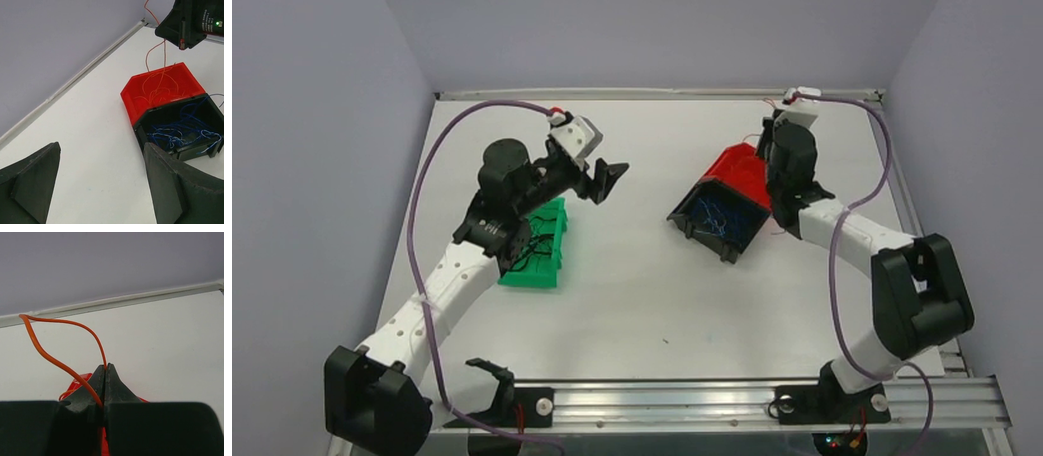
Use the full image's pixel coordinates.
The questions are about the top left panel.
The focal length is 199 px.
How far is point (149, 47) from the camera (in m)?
0.719
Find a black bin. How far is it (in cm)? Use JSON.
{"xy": [222, 127], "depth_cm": 40.5}
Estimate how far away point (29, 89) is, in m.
0.592
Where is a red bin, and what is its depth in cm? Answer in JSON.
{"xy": [134, 104], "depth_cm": 52.5}
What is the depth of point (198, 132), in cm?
45.5
